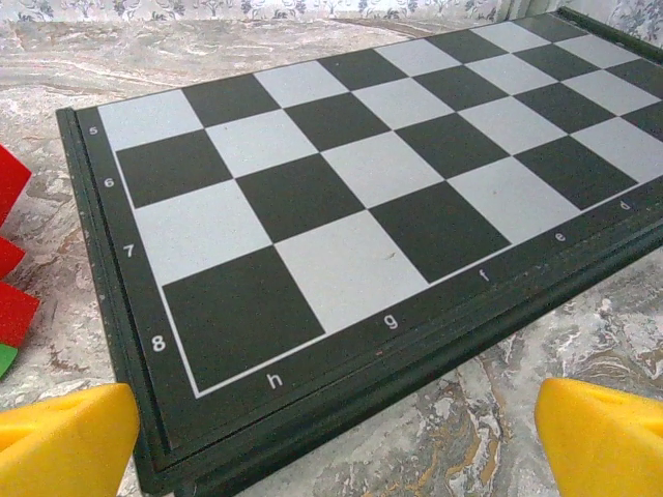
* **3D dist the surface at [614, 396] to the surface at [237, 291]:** 4.0 in
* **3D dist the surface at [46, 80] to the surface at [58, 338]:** 8.6 in
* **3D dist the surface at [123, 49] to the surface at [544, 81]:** 12.1 in
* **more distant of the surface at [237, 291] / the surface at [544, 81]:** The surface at [544, 81]
